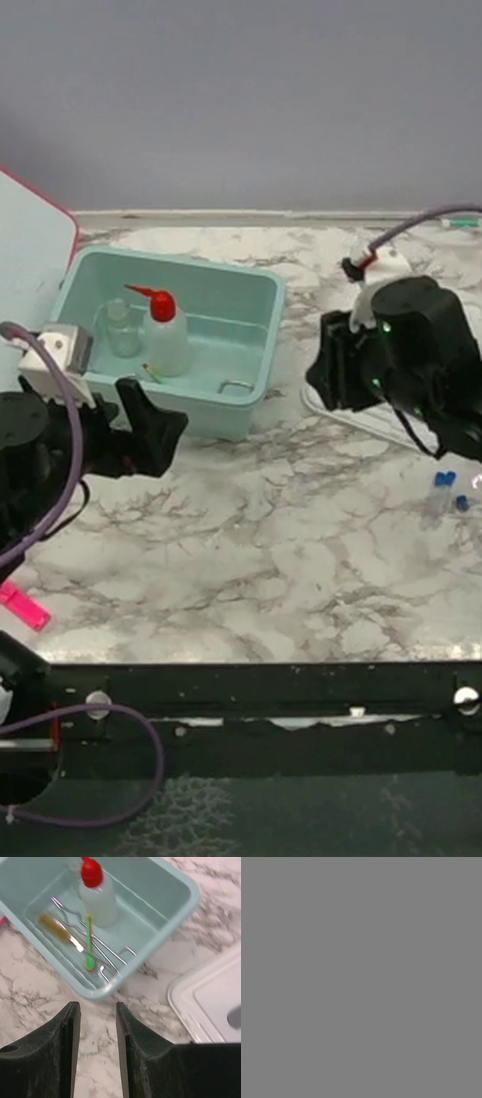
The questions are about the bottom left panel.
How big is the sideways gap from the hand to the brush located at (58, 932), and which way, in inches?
3.6 in left

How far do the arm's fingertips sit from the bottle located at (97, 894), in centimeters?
25.5 cm

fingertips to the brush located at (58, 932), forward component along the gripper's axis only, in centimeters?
28.4 cm

